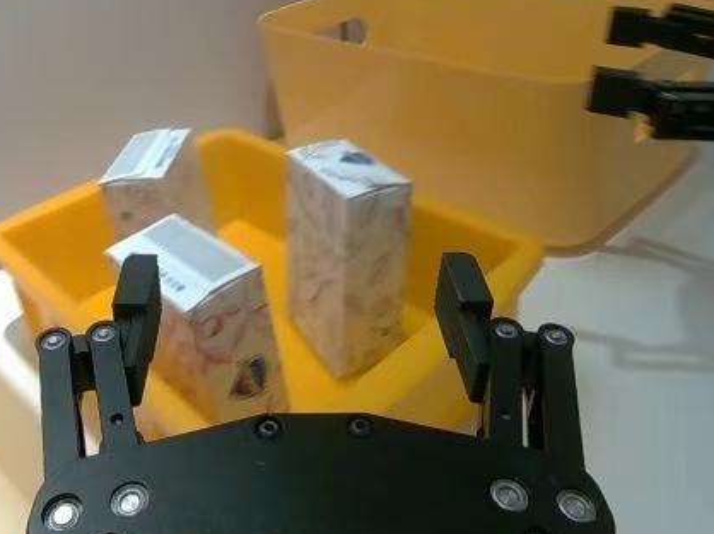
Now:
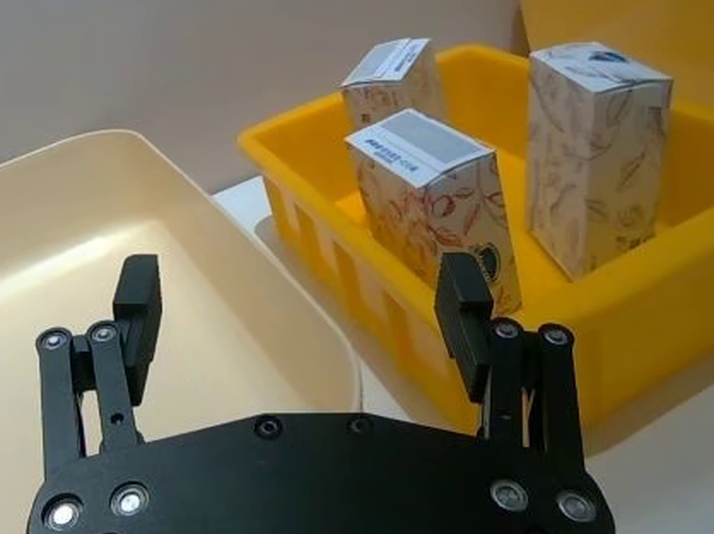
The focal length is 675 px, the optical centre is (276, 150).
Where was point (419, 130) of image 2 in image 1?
[183, 241]
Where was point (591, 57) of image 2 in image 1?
[342, 158]
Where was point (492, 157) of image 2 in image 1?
[258, 272]
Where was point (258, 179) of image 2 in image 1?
[7, 272]
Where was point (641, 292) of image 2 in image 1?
[399, 401]
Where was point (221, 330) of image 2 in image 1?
out of view
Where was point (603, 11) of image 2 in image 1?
[347, 98]
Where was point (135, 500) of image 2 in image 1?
on the gripper
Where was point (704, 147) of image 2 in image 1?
[438, 237]
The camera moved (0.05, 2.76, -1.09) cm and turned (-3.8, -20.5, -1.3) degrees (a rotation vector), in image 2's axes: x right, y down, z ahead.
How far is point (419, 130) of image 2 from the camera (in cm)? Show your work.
Match in image 1: (183, 241)
Lens distortion: small
With the camera's turn undone = (183, 241) rotated by (3.8, 20.5, 1.3) degrees = (426, 197)
Shift in y = 197 − 130 = 67 px
Pixels from centre = 197 − 150 = 47 px
Depth = (focal length × move down − pixels from centre × move ahead) ÷ shift = (675 × 2.76 − 47 × (-1.09)) ÷ 67 = (1863 − (-51.23)) ÷ 67 = 1914.23 ÷ 67 = 28.6 cm
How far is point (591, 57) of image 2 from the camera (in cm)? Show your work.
Match in image 1: (342, 158)
Lens distortion: small
With the camera's turn undone = (342, 158) rotated by (3.8, 20.5, 1.3) degrees = (607, 116)
Shift in y = 116 − 57 = 59 px
Pixels from centre = 116 − 150 = -34 px
Depth = (focal length × move down − pixels from centre × move ahead) ÷ shift = (675 × 2.76 − (-34) × (-1.09)) ÷ 59 = (1863 − 37.06) ÷ 59 = 1825.94 ÷ 59 = 30.9 cm
